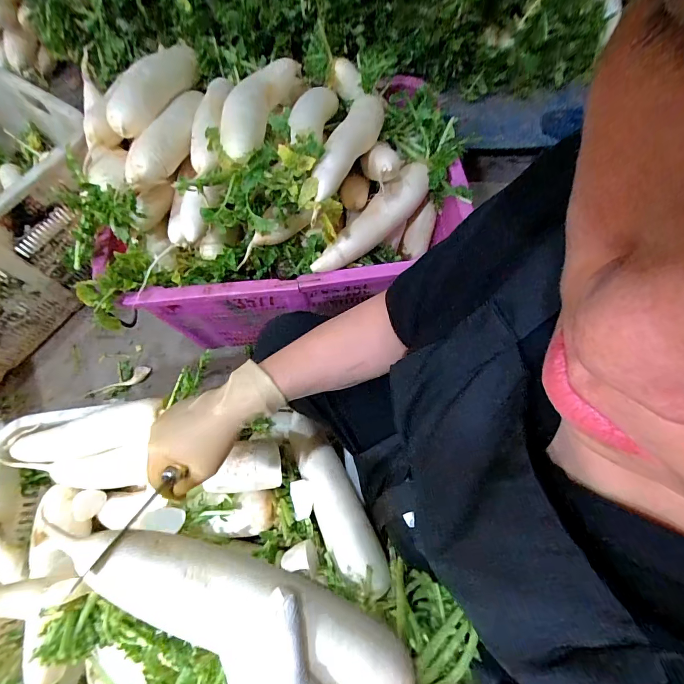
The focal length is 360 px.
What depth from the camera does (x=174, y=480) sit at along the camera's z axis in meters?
0.358

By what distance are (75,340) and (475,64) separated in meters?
1.336

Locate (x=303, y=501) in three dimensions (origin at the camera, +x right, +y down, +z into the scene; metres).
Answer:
(-0.054, 0.228, 0.516)

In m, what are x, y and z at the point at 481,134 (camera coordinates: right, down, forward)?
(0.392, -0.582, 1.013)

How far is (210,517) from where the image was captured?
0.500m

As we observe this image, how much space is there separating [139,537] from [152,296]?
1.341ft

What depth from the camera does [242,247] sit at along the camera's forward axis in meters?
0.646

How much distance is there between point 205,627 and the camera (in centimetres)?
27.9

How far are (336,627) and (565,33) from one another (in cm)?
136.8

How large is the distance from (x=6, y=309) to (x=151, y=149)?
58.0cm

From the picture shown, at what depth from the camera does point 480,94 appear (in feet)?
3.480

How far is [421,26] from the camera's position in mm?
947

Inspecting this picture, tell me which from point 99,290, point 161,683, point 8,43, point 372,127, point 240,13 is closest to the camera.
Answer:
point 161,683

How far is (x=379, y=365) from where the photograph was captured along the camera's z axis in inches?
16.10

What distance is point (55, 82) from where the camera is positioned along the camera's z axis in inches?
40.83

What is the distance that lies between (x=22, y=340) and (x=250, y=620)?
958 mm

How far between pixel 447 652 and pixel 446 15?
1311mm

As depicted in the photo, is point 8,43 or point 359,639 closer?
point 359,639

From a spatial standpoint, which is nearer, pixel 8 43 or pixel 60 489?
pixel 60 489

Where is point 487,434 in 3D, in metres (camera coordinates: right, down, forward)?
(0.106, 0.067, 0.263)

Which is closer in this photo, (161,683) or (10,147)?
(161,683)

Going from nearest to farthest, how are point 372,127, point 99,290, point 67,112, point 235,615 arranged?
point 235,615 → point 99,290 → point 372,127 → point 67,112

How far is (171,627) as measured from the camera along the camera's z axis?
0.914 ft
